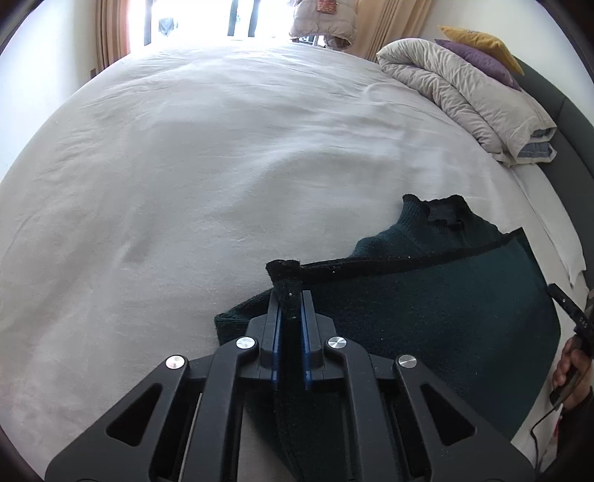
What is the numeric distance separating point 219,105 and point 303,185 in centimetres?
16.7

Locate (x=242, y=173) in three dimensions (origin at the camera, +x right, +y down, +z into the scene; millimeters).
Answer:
(-43, -57, 185)

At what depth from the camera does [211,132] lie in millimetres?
208

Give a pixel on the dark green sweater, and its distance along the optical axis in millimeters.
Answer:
[426,307], 151 millimeters

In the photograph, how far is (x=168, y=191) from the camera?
0.157 meters

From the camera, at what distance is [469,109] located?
608 millimetres

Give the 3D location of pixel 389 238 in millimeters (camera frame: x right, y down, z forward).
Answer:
(81, -2, 181)

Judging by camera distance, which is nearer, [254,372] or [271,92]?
[254,372]

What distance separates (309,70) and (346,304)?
504 mm

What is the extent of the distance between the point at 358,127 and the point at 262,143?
6.34 inches

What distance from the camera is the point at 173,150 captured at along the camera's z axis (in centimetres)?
18.2

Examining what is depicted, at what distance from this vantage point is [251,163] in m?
0.194

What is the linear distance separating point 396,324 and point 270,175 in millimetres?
154

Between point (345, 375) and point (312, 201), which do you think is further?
point (312, 201)

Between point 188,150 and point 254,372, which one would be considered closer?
point 254,372

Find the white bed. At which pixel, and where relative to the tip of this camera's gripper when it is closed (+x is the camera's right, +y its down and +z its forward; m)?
(222, 148), offset (-0.067, -0.123, 0.068)

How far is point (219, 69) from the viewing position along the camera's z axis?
31.1 centimetres

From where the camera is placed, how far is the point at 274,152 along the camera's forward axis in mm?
210

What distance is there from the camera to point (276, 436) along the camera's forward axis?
0.088 meters
